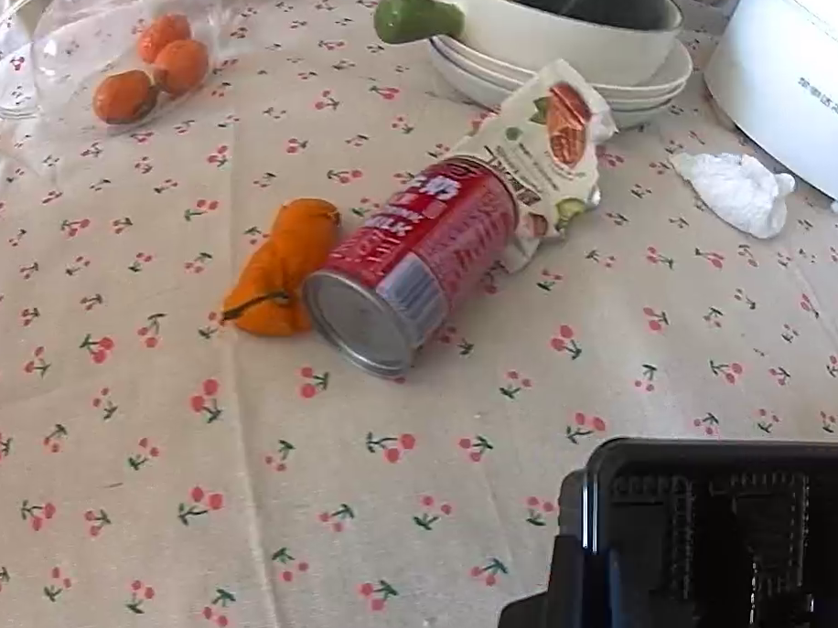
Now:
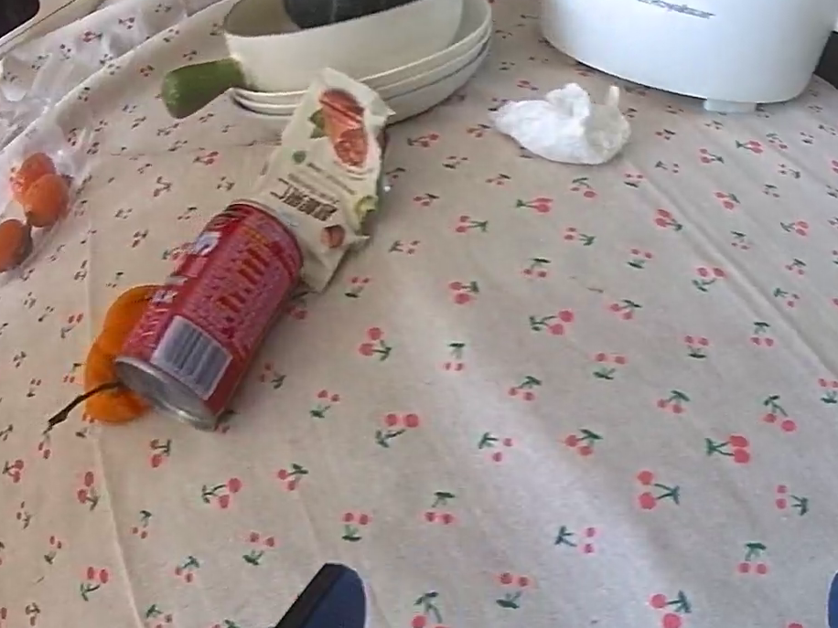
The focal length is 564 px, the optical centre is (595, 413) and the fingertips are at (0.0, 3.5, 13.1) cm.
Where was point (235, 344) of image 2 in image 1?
[453, 301]
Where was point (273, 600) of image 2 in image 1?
[442, 567]
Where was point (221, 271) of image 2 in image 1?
[459, 224]
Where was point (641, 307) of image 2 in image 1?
[791, 377]
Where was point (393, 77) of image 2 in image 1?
[608, 92]
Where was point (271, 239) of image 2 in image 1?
[504, 208]
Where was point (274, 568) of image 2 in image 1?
[449, 536]
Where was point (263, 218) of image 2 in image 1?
[499, 186]
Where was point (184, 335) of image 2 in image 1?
[416, 276]
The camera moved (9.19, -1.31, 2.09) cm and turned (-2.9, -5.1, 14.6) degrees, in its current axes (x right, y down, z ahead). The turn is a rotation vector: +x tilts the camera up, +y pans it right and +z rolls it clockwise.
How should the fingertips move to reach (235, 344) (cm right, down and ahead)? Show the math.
Match in image 1: (453, 301)
Lens distortion: too large to triangulate
Depth by eye ≈ 18.1 cm
Right of the camera ≈ -13.6 cm
Down from the camera ≈ -2.6 cm
Offset = (right, down, depth) − fingertips = (-13.6, -2.6, 18.1) − (0.0, 3.5, 13.1) = (-13.6, -6.1, 5.0) cm
Would closing now pinch that exact spot? no
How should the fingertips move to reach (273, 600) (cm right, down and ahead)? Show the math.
Match in image 1: (442, 567)
Lens distortion: too large to triangulate
Depth by eye ≈ 16.8 cm
Right of the camera ≈ -11.4 cm
Down from the camera ≈ 6.6 cm
Offset = (right, down, depth) − fingertips = (-11.4, 6.6, 16.8) − (0.0, 3.5, 13.1) = (-11.4, 3.1, 3.7) cm
Would closing now pinch that exact spot? no
